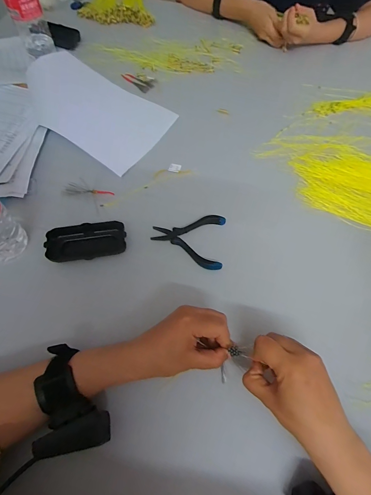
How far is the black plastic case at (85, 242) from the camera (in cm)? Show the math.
Edge pixels: (43, 245), (125, 238)
Physical span across the line of sight ≈ 12.2 cm
Span in pixels = √((125 - 43)² + (245 - 238)²) = 82 px
Focal length ≈ 270 px
Depth = focal length × physical span / span in pixels = 270 × 12.2 / 82 = 40.2 cm
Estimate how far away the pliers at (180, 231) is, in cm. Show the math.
Edge pixels: (153, 226), (221, 267)
Physical span across the line of sight ≈ 12.6 cm
Span in pixels = √((221 - 153)² + (267 - 226)²) = 79 px
Depth = focal length × physical span / span in pixels = 270 × 12.6 / 79 = 43.1 cm
